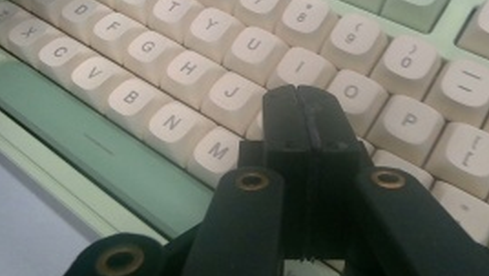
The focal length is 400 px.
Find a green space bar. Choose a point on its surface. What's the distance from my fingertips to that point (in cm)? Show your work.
Where the fingertips would meet: at (299, 145), depth: about 11.2 cm
Green space bar: at (148, 183), depth: about 11.8 cm
Forward = object depth - fingertip depth = 11.8 - 11.2 = 0.6 cm
Right of the fingertips: about -4.4 cm
Down from the fingertips: about 1.2 cm
Distance = sqrt(forward^2 + right^2 + down^2) = sqrt(0.6^2 + (-4.4)^2 + 1.2^2) = 4.6 cm
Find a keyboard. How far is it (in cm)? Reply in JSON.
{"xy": [104, 48], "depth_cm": 14.7}
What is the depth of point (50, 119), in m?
0.133
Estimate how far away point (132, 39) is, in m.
0.144
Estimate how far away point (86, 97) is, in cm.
13.7
